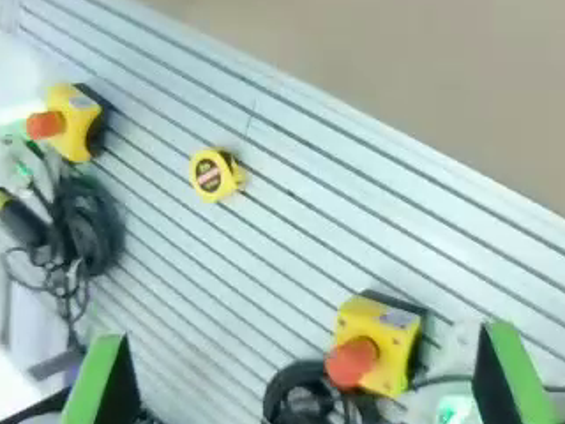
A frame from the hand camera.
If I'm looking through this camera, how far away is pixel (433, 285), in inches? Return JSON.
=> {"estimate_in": 23.8}
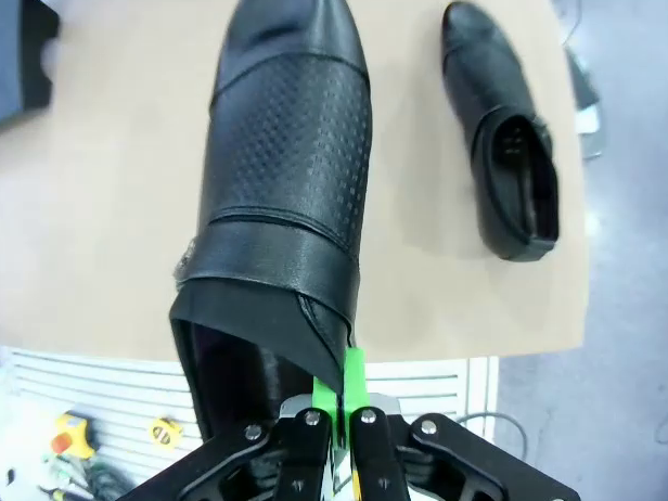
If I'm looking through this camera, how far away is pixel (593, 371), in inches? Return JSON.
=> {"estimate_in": 48.8}
